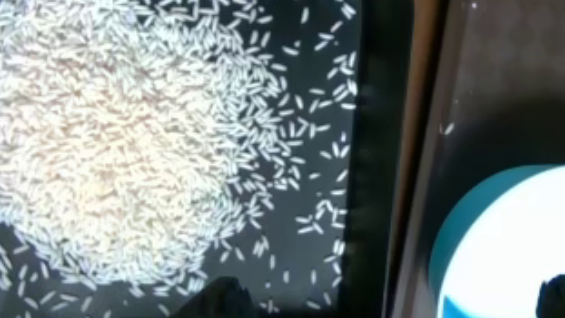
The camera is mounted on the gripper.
Does the point at (x=258, y=122) fall at a range of less than 20 centimetres from the camera? No
I need the actual distance from the point at (x=29, y=60) to the point at (x=246, y=91), not the on-screen one. 8.1 centimetres
need distance the point at (x=97, y=144) to the point at (x=533, y=295) 21.3 centimetres
Depth to the point at (x=246, y=91), please. 25.2 centimetres
how far is it the point at (x=478, y=273) to the point at (x=273, y=162) 11.3 centimetres
How far from the camera would you say the point at (x=478, y=273) is? 27.8 centimetres
From where this photo was taken, how far away is the point at (x=273, y=162)? 26.0 centimetres
The point at (x=533, y=295) and the point at (x=29, y=60): which of them is farther from the lens? The point at (x=533, y=295)
